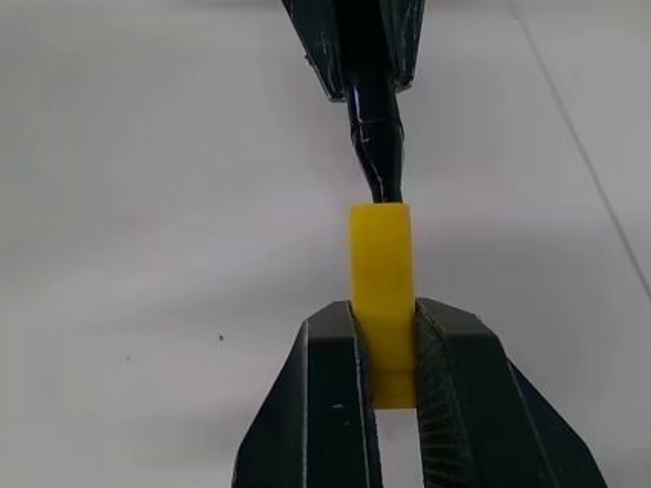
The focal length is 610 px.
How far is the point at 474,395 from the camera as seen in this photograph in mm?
68

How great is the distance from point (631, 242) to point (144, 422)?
0.709 ft

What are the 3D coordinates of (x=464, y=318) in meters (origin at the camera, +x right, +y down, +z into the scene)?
(0.019, 0.011, 0.085)

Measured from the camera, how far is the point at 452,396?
0.069 m

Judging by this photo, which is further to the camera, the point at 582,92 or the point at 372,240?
the point at 582,92

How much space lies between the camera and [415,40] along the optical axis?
122 mm

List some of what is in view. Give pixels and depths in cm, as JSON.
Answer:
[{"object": "cap", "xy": [380, 280], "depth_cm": 9.3}]

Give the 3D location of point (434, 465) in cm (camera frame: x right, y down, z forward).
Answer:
(1.3, 2.8, 7.4)

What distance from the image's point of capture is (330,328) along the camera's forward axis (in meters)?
0.083

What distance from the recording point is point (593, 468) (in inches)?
2.51

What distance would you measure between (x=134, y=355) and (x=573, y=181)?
20.6 cm

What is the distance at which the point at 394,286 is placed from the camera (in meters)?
0.093

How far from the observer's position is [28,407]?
16.4 centimetres

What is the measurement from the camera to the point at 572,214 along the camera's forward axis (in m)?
0.267

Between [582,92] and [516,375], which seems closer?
[516,375]

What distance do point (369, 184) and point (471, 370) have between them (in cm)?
4.8

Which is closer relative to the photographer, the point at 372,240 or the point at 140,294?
the point at 372,240

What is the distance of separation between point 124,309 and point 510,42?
240 millimetres
